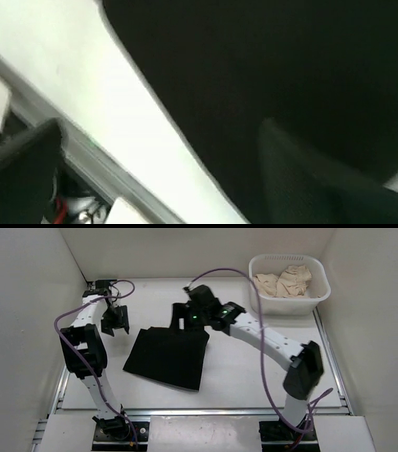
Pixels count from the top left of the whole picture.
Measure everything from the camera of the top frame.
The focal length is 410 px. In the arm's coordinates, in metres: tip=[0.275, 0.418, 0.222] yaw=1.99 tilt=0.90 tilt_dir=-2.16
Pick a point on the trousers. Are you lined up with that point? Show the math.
Trousers: at (294, 13)
Going straight down, the gripper lands at: (314, 70)
Error right in the image ≈ -0.018 m
Error up in the image ≈ 0.043 m
Image right, in the arm's axes = (cos(yaw), sin(yaw)) = (cos(1.99), sin(1.99)) = (-0.407, 0.913)
Image up, in the arm's axes = (-sin(yaw), cos(yaw)) = (-0.913, -0.407)
Move = error right · image right + error up · image up = -0.018 · (-0.407, 0.913) + 0.043 · (-0.913, -0.407) = (-0.032, -0.034) m
Target = tip + move = (0.275, 0.418) + (-0.032, -0.034) = (0.243, 0.384) m
Distance to move = √((-0.032)² + (-0.034)²) = 0.047 m
Lined up (within 0.02 m)? 0.047 ≥ 0.02, so no
